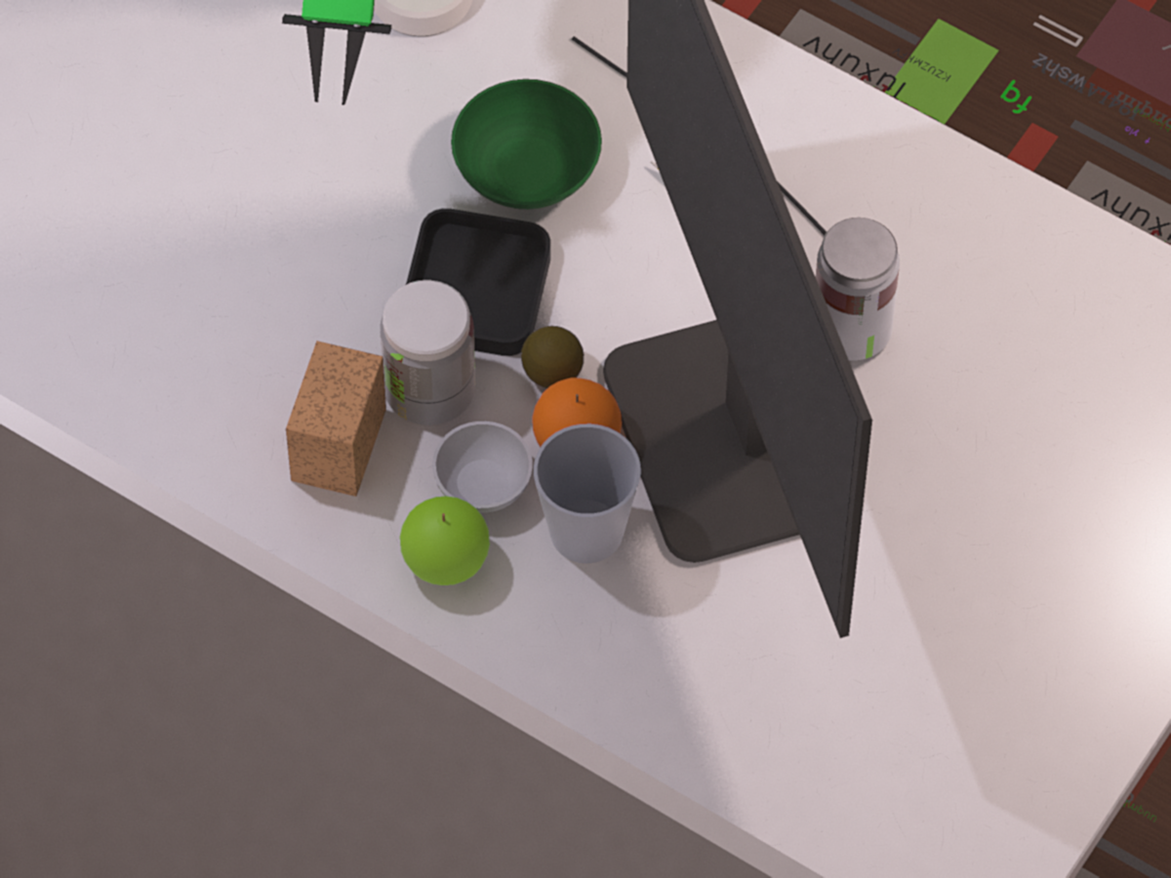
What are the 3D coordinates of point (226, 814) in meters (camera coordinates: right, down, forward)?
(-0.292, 0.305, 3.931)

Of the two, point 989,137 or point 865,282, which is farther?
point 989,137

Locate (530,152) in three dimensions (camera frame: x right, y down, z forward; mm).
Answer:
(-49, -253, 4268)

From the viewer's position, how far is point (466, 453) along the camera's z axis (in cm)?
410.8

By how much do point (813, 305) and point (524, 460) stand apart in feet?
1.705

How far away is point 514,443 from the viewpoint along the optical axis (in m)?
4.095

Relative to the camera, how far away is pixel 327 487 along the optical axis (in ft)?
13.439

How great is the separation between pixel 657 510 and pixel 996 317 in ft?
1.169

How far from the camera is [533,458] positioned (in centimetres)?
411.7

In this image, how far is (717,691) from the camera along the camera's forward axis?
400.6 cm

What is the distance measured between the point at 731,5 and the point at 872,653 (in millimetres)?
1433

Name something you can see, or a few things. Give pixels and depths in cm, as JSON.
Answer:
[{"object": "jar", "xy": [427, 352], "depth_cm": 403.0}]

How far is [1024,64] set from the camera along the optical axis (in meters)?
5.259

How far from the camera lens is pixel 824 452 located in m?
3.737

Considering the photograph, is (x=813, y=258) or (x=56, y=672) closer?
(x=56, y=672)

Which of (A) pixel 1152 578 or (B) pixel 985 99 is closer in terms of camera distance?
(A) pixel 1152 578

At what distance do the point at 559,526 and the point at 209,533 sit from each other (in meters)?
0.547

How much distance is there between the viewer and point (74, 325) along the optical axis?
4.182 metres
